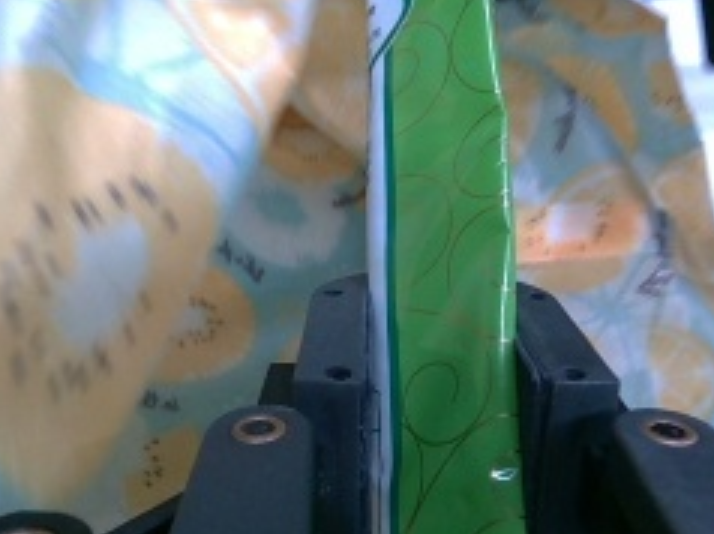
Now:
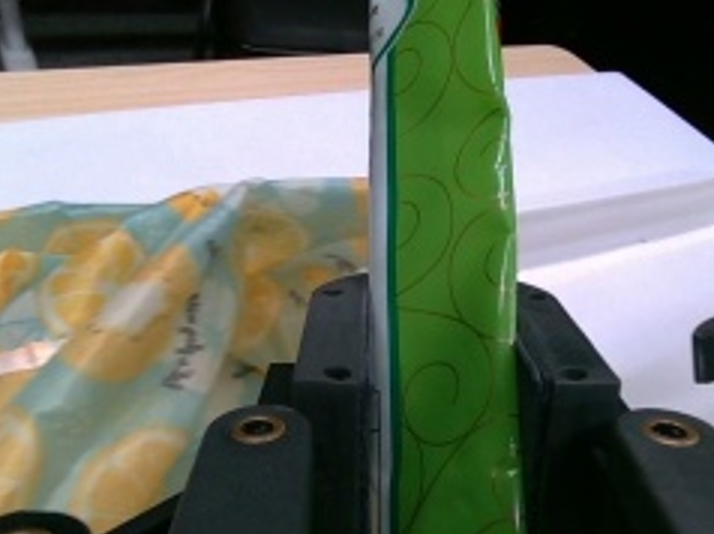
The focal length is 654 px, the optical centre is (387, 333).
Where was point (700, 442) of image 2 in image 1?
on the gripper
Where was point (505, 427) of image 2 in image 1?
moved
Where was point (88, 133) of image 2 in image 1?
out of view
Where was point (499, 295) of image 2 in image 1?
moved
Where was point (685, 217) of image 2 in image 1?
out of view
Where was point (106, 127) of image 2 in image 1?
out of view
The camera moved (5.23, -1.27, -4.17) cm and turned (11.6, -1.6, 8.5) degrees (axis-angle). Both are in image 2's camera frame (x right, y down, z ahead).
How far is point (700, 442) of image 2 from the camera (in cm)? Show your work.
Same point in image 1: it moves with the camera, so can't triangulate
Depth by eye ≈ 7.2 cm
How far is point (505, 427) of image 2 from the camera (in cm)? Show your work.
Same point in image 1: it moved, so can't triangulate
Depth by eye ≈ 8.5 cm
